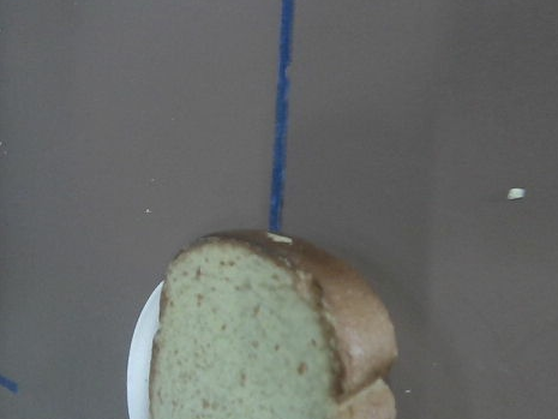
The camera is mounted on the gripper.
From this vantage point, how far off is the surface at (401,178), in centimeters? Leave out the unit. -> 30
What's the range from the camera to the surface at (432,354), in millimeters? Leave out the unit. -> 288
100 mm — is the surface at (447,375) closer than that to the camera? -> Nope.
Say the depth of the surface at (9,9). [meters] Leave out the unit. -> 0.55
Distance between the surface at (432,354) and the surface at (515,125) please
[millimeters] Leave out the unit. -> 123
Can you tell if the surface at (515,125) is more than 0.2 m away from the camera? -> Yep.
